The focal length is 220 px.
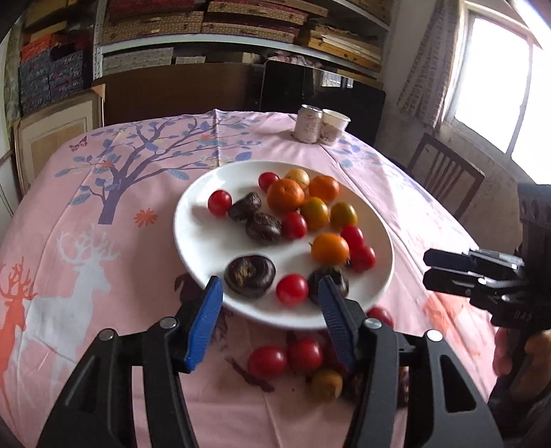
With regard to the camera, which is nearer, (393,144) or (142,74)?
(142,74)

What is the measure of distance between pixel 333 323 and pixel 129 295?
0.613 ft

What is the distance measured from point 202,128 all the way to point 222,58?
88.5 centimetres

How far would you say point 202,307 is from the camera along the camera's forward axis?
8.7 centimetres

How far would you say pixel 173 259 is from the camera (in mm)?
211

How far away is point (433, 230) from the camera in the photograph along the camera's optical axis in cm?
34.5

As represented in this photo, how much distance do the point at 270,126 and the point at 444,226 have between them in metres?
0.499

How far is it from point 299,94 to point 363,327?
1.298 meters

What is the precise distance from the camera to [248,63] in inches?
39.96

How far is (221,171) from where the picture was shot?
28.7cm

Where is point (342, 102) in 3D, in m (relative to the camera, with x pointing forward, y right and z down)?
(1.228, 0.440, -0.793)

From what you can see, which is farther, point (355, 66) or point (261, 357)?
point (355, 66)

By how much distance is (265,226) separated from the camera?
22.9 cm

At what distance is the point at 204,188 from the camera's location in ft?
0.851

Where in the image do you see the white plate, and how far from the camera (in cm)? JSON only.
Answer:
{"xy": [199, 238], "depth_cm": 21.8}

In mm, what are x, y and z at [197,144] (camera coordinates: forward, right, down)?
(425, -164, -170)

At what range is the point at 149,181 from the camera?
296 mm

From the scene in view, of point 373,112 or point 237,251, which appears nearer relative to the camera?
point 237,251
